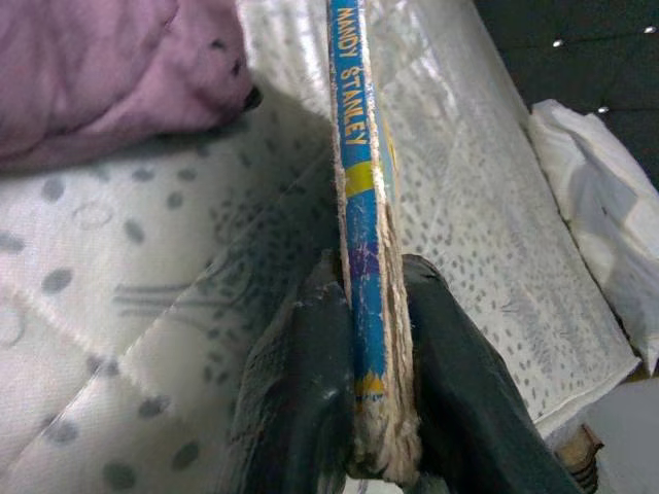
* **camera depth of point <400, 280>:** 2.7 in
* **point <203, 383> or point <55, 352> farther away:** Point <203, 383>
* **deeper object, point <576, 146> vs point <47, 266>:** Point <576, 146>
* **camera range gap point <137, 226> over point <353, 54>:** 0.9 in
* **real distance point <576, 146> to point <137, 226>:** 36.0 in
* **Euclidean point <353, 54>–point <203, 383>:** 3.6 in
